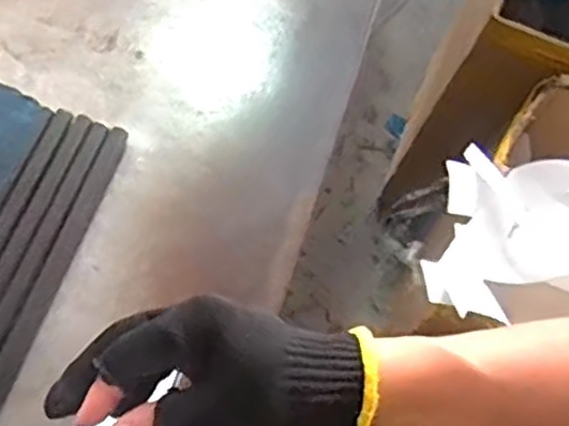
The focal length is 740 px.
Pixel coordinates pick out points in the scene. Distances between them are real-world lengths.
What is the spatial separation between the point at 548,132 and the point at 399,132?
1.773 ft

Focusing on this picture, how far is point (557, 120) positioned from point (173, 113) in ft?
2.184

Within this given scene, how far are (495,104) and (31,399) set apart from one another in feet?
2.841

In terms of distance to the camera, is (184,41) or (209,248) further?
(184,41)

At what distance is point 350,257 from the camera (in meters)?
1.537

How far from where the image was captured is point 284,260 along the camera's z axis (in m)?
0.604

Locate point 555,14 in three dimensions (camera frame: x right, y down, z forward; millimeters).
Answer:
(580, -433, 1651)

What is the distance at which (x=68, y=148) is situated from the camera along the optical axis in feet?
1.948

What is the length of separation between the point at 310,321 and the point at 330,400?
3.505ft

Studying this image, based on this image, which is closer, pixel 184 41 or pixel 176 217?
pixel 176 217

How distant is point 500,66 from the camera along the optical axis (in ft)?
3.639

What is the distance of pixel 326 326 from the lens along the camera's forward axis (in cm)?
145.4

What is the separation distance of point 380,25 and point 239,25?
1.312 metres

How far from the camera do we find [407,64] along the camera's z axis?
6.598ft

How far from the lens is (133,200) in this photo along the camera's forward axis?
59.6 cm

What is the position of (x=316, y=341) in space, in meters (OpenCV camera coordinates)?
(0.015, 0.066, 0.392)

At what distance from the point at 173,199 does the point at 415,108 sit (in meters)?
1.159

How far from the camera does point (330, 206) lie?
1568 mm

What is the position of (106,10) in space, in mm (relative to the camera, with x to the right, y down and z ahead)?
(-171, -194, 685)

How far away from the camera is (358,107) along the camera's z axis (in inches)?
64.55
